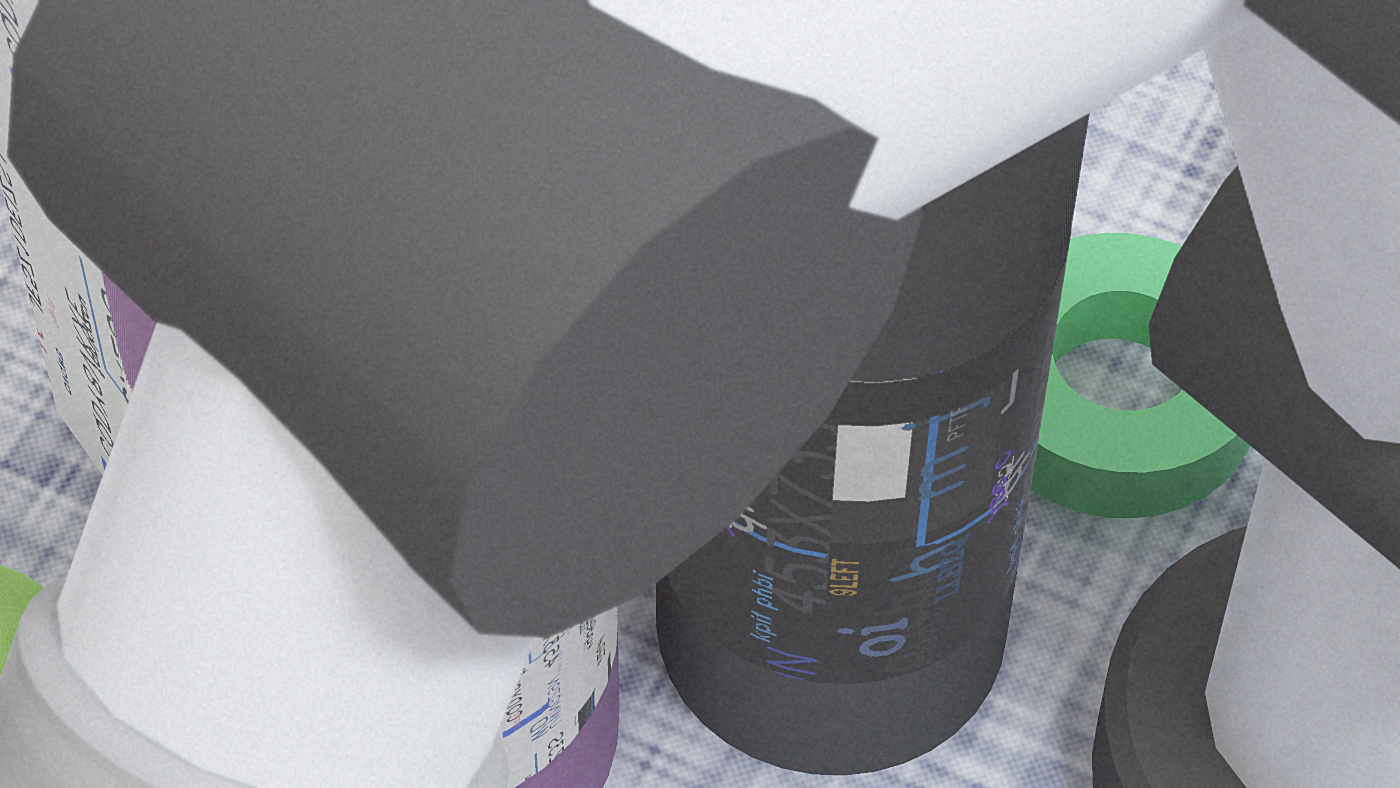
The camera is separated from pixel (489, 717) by 45.1 cm.
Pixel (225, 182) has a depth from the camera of 41.1 cm.
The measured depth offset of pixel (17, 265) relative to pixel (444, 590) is 43.2 cm.
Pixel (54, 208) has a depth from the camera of 44.1 cm.
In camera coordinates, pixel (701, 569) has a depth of 73.4 cm.
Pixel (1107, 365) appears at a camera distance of 83.7 cm.
